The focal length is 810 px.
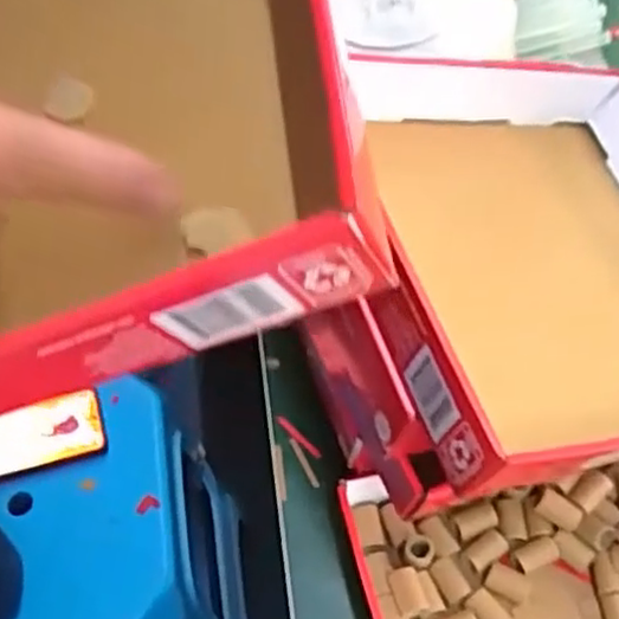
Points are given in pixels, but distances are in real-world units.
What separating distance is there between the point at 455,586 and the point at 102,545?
42.3cm

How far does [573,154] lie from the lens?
532 millimetres

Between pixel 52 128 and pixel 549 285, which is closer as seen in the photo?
pixel 52 128

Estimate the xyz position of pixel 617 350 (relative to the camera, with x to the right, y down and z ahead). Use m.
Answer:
(0.214, 0.030, 0.557)

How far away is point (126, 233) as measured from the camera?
262mm

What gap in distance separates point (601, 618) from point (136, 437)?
20.14 inches

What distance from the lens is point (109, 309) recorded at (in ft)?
0.70

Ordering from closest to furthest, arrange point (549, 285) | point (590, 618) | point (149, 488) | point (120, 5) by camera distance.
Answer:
point (120, 5)
point (590, 618)
point (549, 285)
point (149, 488)

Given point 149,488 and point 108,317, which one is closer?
point 108,317

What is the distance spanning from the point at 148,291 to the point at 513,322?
406 mm

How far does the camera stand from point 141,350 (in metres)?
0.24

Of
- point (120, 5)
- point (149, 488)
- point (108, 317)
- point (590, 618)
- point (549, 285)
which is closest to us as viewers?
point (108, 317)

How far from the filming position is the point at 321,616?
47.1 centimetres

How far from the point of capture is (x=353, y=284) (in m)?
0.22

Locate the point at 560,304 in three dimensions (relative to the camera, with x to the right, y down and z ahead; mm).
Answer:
(175, -2, 562)

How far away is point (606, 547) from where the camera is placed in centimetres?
47.0

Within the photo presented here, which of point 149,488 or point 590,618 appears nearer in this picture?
point 590,618

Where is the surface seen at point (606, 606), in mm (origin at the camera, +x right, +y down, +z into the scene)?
(176, 176, 455)

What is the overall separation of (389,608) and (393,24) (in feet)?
1.57

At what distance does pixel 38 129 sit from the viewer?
0.23m

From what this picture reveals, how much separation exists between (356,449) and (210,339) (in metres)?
0.23

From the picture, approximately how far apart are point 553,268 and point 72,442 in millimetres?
516

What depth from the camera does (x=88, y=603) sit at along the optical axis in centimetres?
73.3
